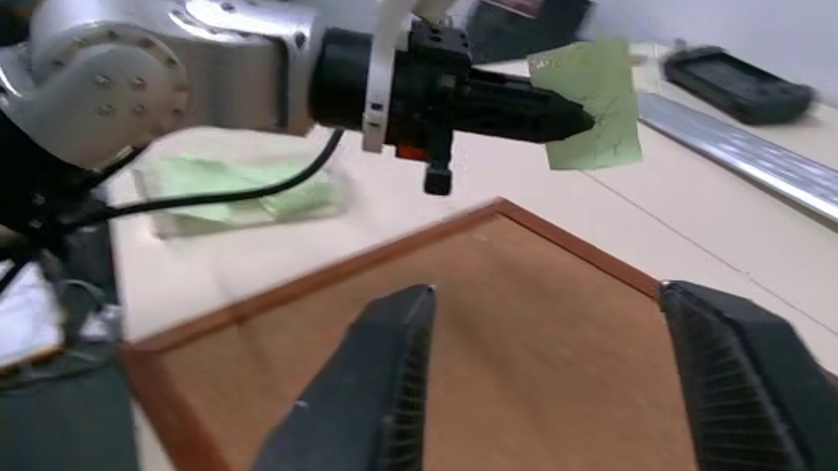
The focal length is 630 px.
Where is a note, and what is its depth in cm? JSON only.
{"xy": [593, 104], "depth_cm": 33.4}
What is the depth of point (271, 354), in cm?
34.6
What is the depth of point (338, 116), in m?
0.311
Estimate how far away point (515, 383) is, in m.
0.331
